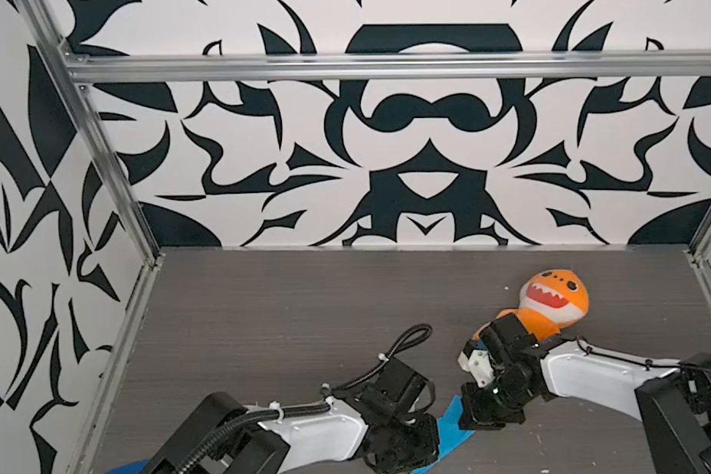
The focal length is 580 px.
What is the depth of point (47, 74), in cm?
94.5
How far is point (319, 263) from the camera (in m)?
1.259
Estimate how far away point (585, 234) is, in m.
1.276
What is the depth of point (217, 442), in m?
0.459
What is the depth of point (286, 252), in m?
1.250
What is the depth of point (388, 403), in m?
0.763
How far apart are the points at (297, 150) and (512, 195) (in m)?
0.440
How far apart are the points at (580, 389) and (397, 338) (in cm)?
25.0
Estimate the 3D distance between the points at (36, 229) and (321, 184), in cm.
50.4
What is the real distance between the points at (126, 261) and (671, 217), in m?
1.173
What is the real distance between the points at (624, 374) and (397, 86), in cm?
65.3
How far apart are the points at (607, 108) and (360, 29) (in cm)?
45.9
